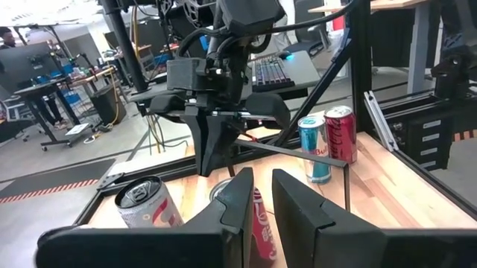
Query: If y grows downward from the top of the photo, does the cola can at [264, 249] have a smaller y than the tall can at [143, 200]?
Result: no
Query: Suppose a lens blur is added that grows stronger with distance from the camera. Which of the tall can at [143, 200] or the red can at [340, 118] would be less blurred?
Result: the tall can
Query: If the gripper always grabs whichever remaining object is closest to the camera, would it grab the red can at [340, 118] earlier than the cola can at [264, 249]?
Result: no
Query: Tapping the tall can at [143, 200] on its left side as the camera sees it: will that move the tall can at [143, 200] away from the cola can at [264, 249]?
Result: no
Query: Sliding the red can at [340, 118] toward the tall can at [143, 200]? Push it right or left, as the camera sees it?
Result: left
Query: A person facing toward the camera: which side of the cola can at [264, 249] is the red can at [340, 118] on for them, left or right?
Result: left
